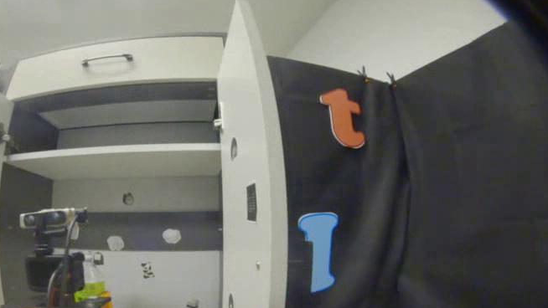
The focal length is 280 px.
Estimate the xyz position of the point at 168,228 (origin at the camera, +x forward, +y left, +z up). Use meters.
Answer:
(0.673, 0.288, -0.232)

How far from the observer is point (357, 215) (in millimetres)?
982

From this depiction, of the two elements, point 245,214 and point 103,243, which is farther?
point 103,243

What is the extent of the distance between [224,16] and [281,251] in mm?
2188

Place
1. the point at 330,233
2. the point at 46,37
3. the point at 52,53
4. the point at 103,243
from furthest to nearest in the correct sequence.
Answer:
the point at 46,37
the point at 330,233
the point at 103,243
the point at 52,53

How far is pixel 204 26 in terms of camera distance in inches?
77.44

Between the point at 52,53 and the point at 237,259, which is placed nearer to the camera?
the point at 237,259

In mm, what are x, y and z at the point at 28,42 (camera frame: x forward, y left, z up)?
(1326, 1759, 1222)

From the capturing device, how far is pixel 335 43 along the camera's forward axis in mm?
1796

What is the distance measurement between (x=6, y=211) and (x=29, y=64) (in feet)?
1.33

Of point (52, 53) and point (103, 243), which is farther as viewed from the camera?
point (103, 243)

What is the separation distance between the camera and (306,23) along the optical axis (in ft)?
6.95

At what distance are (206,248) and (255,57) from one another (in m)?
0.61

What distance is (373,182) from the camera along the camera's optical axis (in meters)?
1.04

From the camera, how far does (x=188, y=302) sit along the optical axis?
62.4 cm

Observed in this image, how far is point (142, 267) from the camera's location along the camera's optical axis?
61.5cm

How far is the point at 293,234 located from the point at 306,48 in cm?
189.3

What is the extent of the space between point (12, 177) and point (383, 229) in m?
1.21

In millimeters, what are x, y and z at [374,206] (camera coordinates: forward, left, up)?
(1011, -414, -206)

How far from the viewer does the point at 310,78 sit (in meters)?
1.09

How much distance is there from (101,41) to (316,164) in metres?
0.79

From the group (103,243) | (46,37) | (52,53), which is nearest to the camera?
(52,53)

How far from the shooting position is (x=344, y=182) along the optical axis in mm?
993
